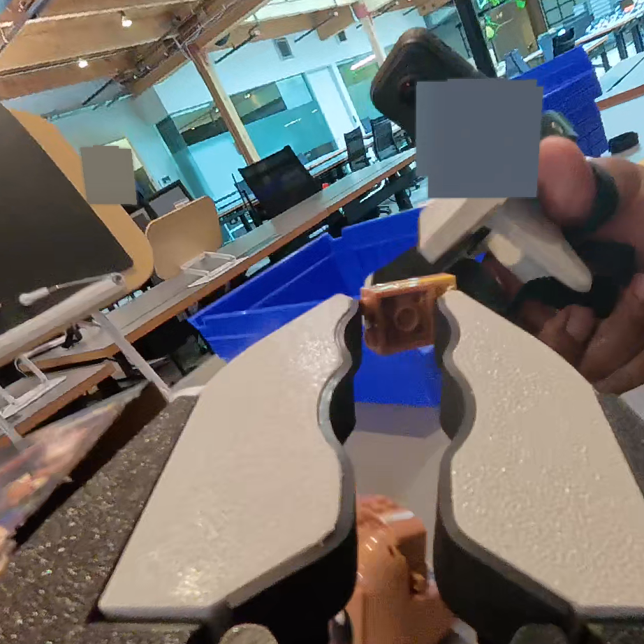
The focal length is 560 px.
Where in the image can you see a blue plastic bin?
(301, 288)

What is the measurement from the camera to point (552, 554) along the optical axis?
0.064 meters

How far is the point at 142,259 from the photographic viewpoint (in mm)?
713

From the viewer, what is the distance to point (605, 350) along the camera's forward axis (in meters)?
0.237

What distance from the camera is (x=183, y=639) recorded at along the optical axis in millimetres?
62

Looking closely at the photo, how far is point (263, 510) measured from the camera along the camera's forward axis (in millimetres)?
75

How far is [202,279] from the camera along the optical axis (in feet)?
7.365
